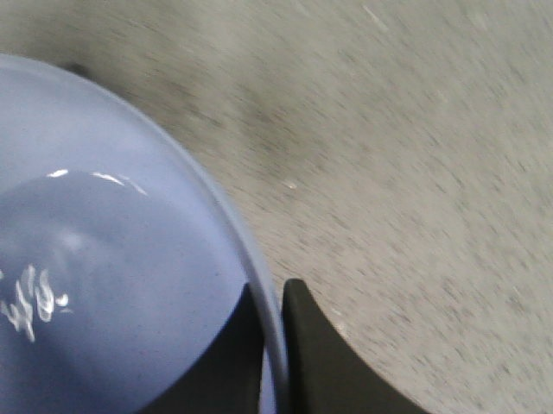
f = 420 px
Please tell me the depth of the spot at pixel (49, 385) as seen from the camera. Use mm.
140
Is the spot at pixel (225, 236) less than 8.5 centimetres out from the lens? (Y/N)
N.
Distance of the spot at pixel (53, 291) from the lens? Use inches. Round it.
6
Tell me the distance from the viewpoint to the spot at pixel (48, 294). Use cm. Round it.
14
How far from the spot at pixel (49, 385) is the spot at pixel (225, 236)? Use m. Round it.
0.08
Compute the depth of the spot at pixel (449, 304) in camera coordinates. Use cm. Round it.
26
